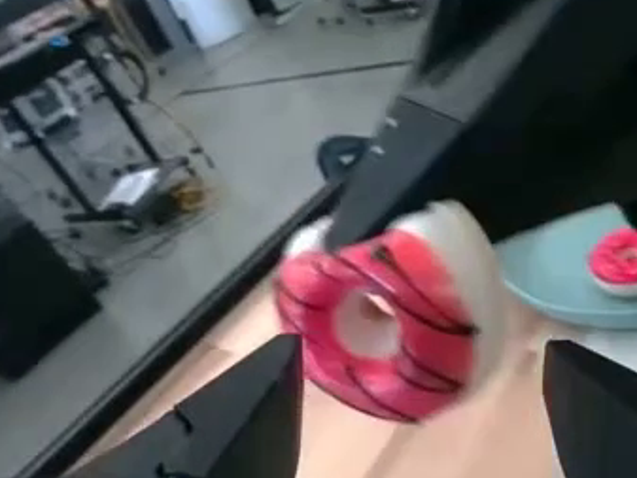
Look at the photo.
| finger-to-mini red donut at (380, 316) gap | 1.8 cm |
